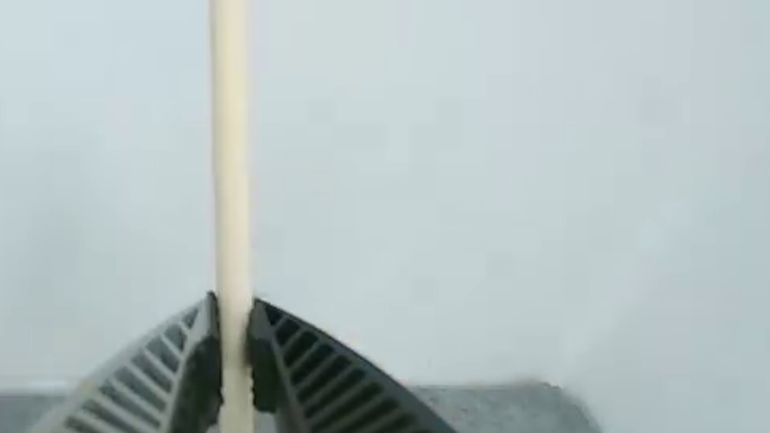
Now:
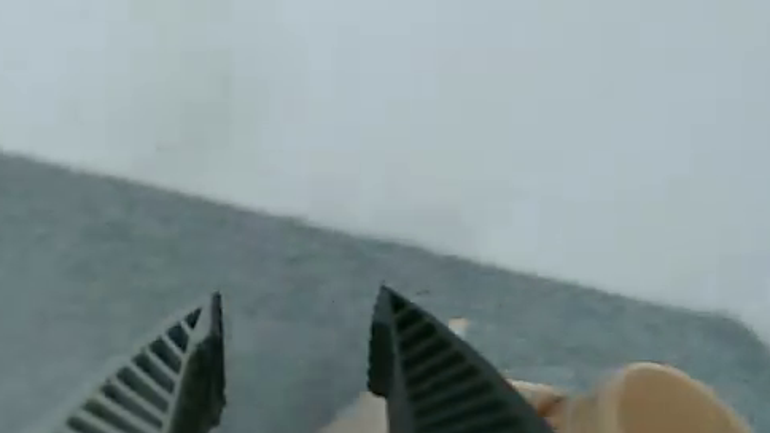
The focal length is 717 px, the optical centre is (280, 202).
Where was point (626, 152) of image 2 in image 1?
[392, 251]
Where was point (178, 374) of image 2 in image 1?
on the gripper
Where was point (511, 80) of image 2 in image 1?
[266, 206]
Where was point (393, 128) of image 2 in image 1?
[166, 273]
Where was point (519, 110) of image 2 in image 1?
[283, 232]
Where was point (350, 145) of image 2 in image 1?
[126, 300]
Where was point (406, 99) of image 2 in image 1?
[170, 243]
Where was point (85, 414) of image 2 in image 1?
on the gripper
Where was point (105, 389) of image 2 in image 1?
on the gripper
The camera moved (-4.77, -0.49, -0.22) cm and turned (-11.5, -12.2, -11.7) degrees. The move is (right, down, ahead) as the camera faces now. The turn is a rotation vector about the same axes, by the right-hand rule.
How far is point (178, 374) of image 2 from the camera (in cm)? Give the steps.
Same point in image 1: it moves with the camera, so can't triangulate
Depth by eye ≈ 10.6 cm
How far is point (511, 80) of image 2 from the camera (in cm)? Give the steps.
Same point in image 1: (266, 206)
Lens distortion: small
Corrected for the turn = (266, 206) rotated by (11.5, 12.2, 11.7) degrees = (436, 72)
Disparity in x = 436 - 511 = -75 px
Pixels from centre = 436 - 280 = 156 px
Depth = (focal length × move right - pixels from centre × move ahead) / disparity = (717 × (-4.77) - 156 × (-0.22)) / (-75) = (-3420.09 - (-34.32)) / (-75) = -3385.77 / (-75) = 45.1 cm
